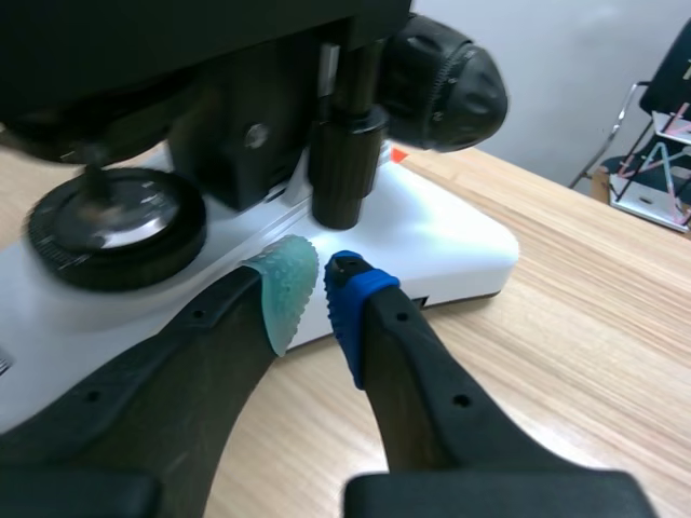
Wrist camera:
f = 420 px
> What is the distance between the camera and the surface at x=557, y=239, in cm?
about 33.3 centimetres
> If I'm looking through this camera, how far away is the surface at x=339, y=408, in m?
about 0.210 metres
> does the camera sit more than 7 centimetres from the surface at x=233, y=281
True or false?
true
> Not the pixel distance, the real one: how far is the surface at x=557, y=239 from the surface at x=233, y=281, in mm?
about 301 millimetres
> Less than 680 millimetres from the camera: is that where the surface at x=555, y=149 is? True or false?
false
